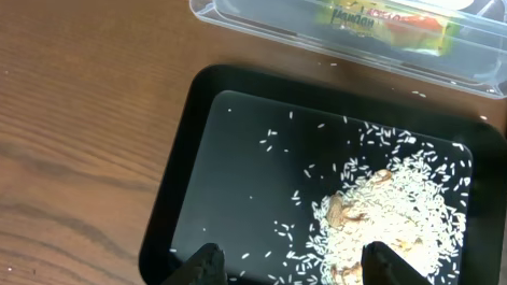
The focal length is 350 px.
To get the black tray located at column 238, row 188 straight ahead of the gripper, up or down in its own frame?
down
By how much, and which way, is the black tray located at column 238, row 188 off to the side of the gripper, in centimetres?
4.5 left
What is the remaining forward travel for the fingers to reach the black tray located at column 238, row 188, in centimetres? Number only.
18.9
